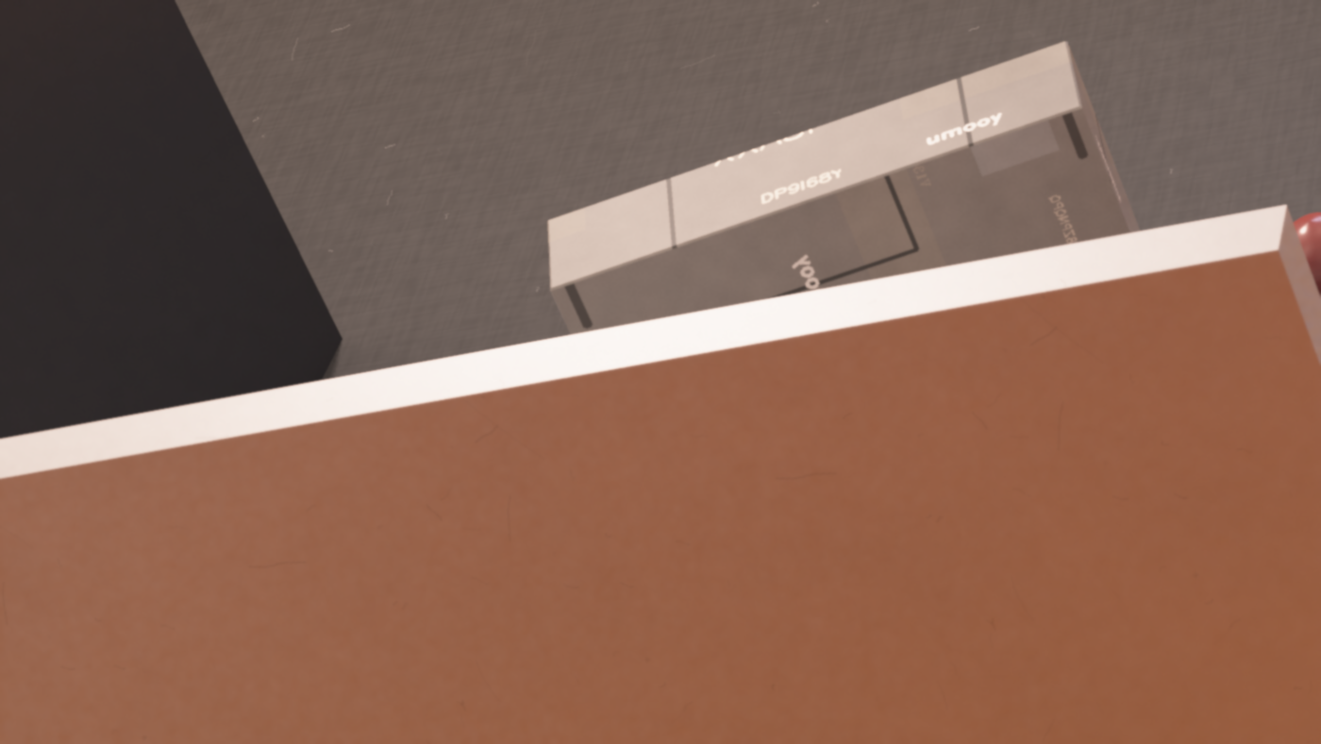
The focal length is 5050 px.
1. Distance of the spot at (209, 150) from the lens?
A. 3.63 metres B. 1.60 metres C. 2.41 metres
C
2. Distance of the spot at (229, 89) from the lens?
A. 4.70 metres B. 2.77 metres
B
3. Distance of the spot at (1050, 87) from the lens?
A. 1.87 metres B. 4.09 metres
A
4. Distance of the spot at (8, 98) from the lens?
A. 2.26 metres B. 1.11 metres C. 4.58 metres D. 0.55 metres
A
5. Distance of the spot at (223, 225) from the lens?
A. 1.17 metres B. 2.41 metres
B
